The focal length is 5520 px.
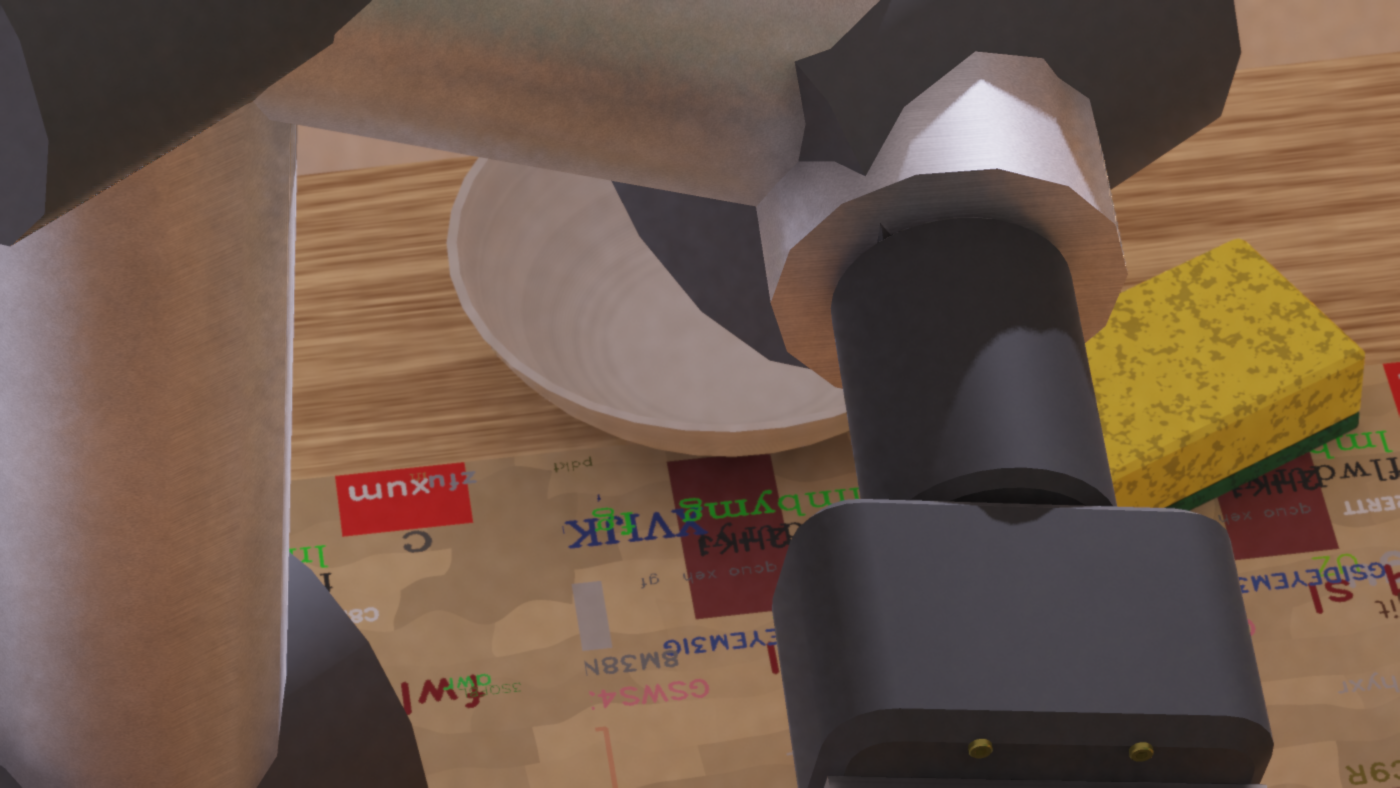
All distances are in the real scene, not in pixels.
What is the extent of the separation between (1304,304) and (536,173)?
0.789 ft

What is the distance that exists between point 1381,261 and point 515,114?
60.2 cm

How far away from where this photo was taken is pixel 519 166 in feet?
5.58

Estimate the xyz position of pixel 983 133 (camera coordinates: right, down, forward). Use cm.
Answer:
(6.2, -5.7, 120.4)

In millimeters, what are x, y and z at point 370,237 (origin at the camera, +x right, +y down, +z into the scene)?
(-104, -49, 1736)

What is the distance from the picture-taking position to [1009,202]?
47.51 inches

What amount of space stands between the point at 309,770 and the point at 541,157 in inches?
8.45

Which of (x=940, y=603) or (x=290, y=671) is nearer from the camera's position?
(x=940, y=603)

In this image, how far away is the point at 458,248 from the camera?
5.455 ft

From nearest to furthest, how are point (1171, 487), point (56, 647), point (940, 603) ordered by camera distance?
point (940, 603)
point (56, 647)
point (1171, 487)

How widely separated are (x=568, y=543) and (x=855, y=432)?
1.479ft

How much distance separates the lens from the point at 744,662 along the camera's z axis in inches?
63.07

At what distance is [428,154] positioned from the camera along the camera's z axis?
2.13 meters

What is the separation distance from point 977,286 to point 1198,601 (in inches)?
3.54

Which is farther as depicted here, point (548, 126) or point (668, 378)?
point (668, 378)

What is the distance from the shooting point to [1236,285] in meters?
1.67

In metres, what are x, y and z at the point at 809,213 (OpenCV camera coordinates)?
(0.024, -0.040, 1.210)

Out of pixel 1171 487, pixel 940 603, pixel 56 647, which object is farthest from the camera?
pixel 1171 487

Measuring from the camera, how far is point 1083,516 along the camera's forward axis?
1.16 metres

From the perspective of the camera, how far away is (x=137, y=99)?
109.2 centimetres

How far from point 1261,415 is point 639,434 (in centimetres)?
18.5

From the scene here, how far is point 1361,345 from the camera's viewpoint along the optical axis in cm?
169.3
